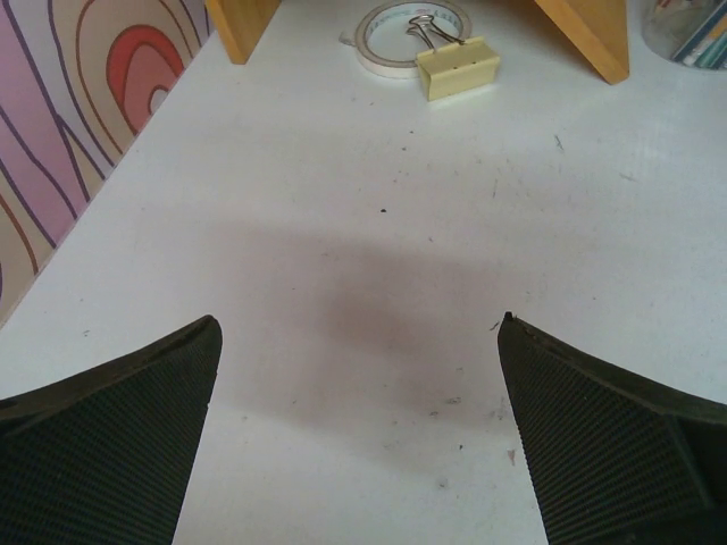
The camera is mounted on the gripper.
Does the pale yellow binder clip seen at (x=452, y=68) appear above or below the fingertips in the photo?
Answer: Above
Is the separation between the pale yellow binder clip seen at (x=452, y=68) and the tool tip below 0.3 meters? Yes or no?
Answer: Yes
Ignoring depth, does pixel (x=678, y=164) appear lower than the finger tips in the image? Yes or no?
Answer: No
